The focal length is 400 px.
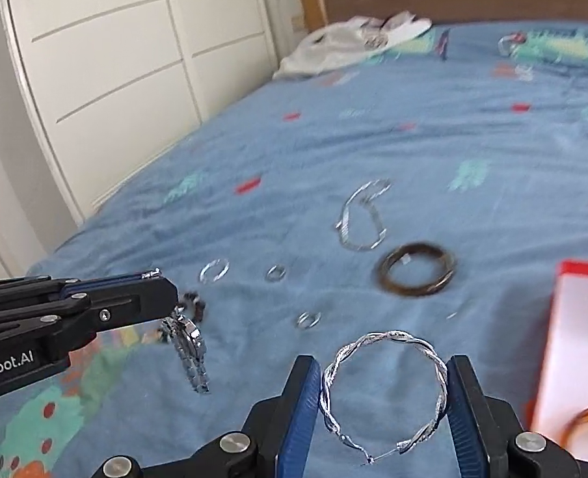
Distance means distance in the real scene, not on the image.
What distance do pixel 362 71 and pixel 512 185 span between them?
35.86 inches

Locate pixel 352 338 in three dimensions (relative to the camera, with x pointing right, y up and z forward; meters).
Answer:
(0.050, -0.086, 0.338)

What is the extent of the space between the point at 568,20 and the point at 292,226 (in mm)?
1484

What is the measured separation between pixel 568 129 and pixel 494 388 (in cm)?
57.0

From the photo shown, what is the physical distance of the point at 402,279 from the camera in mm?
383

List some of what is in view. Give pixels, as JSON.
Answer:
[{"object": "twisted silver bangle", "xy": [383, 393]}]

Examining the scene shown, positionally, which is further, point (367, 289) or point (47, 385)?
point (47, 385)

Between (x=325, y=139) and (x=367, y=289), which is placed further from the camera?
(x=325, y=139)

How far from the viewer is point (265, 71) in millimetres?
2055

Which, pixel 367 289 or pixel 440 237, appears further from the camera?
pixel 440 237

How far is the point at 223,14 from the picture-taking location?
5.628 ft

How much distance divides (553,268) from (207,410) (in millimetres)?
354

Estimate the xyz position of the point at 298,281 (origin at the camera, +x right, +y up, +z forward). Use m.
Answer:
(0.005, -0.046, 0.429)

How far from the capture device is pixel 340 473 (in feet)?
0.792

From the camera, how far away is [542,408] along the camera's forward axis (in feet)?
0.735

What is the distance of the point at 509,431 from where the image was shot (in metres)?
0.072

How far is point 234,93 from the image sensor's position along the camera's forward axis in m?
1.871

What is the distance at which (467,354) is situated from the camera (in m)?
0.285
